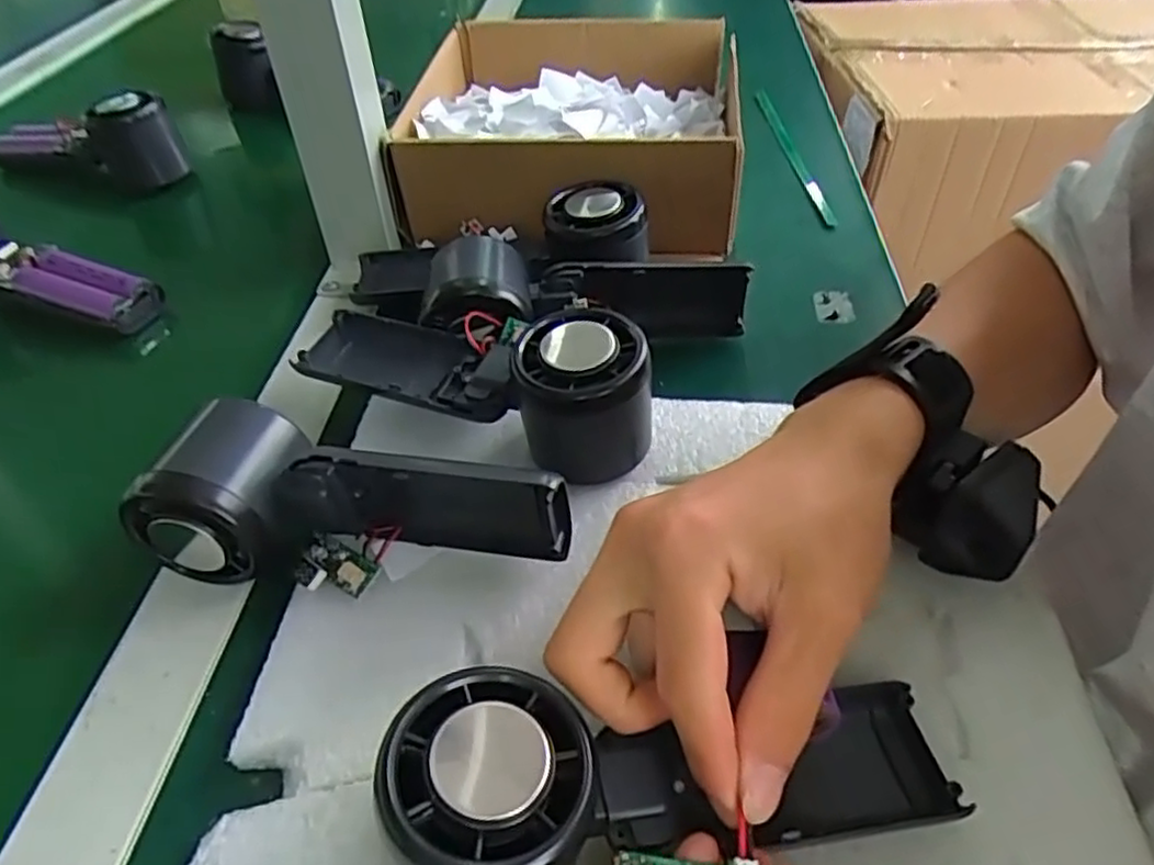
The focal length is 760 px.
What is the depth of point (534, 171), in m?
0.470
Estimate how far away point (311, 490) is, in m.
0.267
